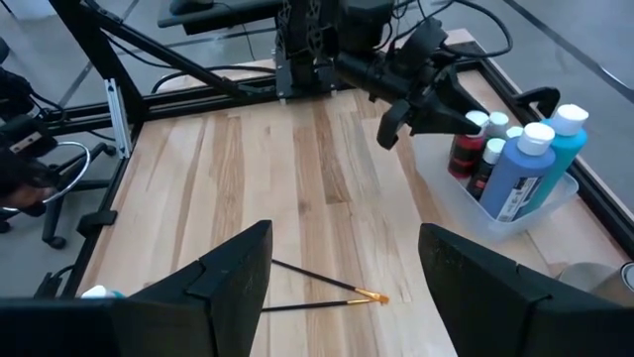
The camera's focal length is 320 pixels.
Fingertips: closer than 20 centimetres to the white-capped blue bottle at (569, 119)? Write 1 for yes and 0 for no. 0
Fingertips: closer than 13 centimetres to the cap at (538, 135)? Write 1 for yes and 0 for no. 0
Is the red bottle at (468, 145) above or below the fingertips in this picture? above
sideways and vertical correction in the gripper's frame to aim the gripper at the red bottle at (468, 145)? right: 18.6 centimetres, down: 4.8 centimetres
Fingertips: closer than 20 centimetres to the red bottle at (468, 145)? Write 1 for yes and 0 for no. 0
